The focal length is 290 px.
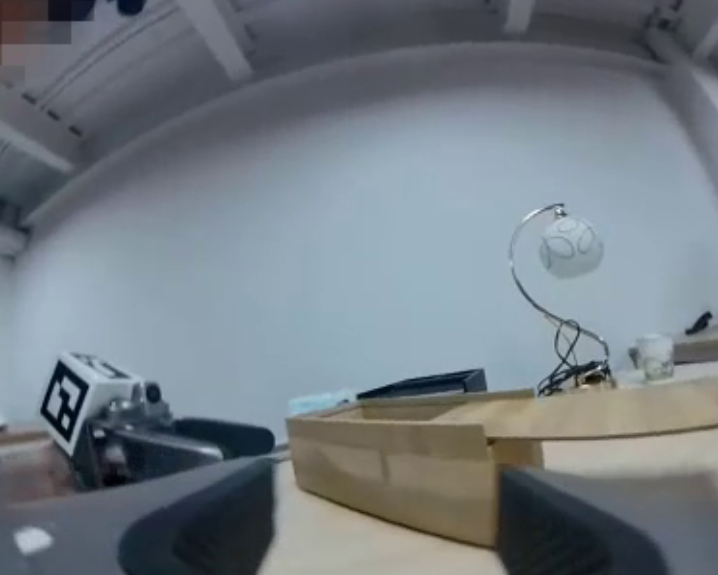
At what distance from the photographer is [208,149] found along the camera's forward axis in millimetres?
1549

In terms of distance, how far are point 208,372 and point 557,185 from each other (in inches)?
75.72

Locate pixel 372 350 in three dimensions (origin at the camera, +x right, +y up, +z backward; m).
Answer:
(0.055, -0.264, -1.189)

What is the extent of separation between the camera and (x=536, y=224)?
4.056ft

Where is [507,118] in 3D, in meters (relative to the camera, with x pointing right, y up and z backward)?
(0.796, 0.967, -1.414)

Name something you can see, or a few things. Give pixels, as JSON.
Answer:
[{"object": "box", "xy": [399, 466]}]

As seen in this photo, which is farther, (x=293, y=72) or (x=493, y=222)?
(x=293, y=72)

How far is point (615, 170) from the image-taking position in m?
1.238

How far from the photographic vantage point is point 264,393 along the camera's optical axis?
118.9 cm

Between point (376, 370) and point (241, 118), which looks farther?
point (241, 118)

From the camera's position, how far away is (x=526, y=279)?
1179mm

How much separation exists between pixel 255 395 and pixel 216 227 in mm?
843

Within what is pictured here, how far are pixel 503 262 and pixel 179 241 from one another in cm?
158.5

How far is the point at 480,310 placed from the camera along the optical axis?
1.177m

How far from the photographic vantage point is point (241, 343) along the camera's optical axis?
1.254 metres

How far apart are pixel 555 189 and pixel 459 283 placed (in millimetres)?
735

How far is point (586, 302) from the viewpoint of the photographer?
3.621 ft
